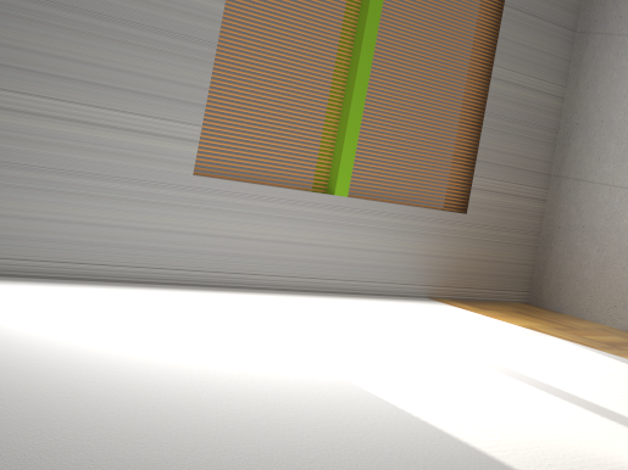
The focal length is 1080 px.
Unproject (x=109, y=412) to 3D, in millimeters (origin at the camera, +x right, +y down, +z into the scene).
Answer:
(-669, 573, 3573)

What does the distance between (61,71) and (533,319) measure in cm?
425

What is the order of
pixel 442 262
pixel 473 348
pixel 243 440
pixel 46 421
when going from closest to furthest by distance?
pixel 46 421, pixel 243 440, pixel 473 348, pixel 442 262

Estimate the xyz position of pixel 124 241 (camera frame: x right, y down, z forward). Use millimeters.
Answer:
(-1075, 39, 6125)

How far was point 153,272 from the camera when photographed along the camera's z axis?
6318mm

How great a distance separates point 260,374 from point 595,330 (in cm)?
443

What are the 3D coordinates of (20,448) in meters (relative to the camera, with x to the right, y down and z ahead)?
(-0.82, 0.59, 3.04)

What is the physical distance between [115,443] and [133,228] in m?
2.99

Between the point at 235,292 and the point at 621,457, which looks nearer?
the point at 621,457

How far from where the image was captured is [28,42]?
17.7 feet

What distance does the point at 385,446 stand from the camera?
12.7 feet

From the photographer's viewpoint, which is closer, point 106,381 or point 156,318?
point 106,381

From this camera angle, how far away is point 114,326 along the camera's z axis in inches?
194

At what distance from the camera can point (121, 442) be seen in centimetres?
329

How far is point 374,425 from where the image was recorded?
4.14m

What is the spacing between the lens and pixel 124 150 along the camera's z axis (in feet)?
19.7

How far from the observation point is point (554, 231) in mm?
9164

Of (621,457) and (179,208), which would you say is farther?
(179,208)

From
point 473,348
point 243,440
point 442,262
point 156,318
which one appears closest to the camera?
point 243,440

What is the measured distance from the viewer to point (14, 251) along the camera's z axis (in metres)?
5.61

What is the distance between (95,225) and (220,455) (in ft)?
9.32

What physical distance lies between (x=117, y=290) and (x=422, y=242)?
2913 mm

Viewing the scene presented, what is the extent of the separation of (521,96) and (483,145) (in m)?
0.59
